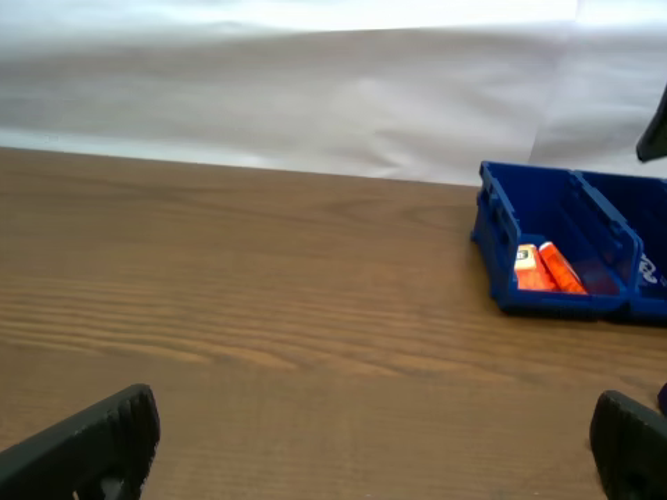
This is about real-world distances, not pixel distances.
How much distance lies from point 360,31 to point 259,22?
11.9cm

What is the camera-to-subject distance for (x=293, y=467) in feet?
0.858

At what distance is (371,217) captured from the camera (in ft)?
1.708

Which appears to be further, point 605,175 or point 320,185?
point 320,185

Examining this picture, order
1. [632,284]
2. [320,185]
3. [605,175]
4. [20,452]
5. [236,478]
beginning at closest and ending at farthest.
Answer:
[20,452]
[236,478]
[632,284]
[605,175]
[320,185]

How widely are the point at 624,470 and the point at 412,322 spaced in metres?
0.296

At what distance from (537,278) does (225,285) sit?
0.893ft

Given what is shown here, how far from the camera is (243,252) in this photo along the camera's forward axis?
449 mm

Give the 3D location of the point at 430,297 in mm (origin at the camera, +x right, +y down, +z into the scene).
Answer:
(87, 43, 398)

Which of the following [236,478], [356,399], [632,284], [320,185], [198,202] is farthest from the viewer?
[320,185]

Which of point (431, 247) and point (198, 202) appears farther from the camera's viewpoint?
point (198, 202)

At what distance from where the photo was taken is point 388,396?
305 mm

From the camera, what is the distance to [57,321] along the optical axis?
1.174ft

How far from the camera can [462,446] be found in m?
0.273

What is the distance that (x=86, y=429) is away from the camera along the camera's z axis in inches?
3.22

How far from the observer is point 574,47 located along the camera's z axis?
1.645 feet

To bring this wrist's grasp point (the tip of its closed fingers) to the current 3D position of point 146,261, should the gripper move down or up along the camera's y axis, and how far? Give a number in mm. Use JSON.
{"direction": "up", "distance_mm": 25}

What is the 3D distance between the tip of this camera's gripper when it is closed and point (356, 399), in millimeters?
217

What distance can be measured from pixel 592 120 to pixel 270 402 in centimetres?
51.5

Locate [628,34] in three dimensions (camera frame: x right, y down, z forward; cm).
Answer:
(33.7, -24.7, 48.8)

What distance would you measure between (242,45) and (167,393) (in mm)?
416

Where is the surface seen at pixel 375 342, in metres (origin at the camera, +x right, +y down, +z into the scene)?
(0.034, 0.072, 0.349)

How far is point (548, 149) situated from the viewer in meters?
0.570

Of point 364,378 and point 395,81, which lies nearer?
point 364,378

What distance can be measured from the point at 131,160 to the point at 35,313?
318 millimetres

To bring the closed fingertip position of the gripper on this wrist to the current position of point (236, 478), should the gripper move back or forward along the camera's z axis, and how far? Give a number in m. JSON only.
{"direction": "forward", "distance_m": 0.159}

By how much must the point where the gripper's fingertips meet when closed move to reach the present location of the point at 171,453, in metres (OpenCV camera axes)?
(-0.101, 0.083, 0.172)
